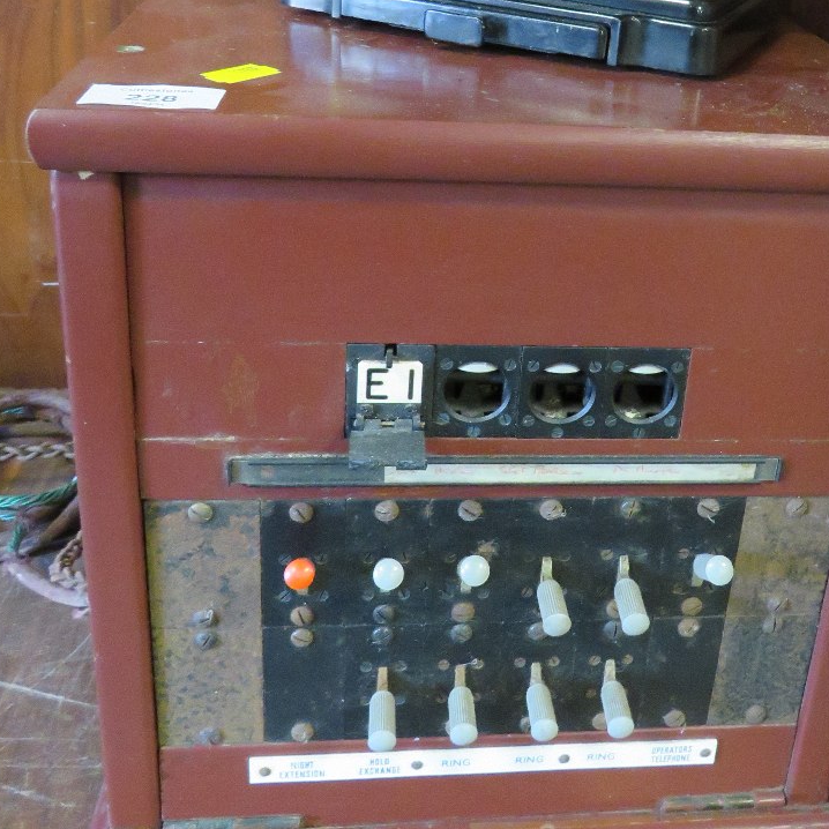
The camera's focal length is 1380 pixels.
1. camera to the metal front panel at 479,622 distance pls
Round it. Tell me briefly.
Looks like 53 centimetres.
2. How big is the metal front panel at 479,622 along its longest side? Round it. Tell me briefly.
Approximately 25 centimetres.
3. Estimate how far the cabinet lid at 482,113 lies from the red wooden cabinet at 514,440 in the physical scene. Round it. Tell me briefly.
Approximately 12 centimetres.
4. camera to the red wooden cabinet distance pls
Round it. Tell me briefly.
Somewhere near 49 centimetres.
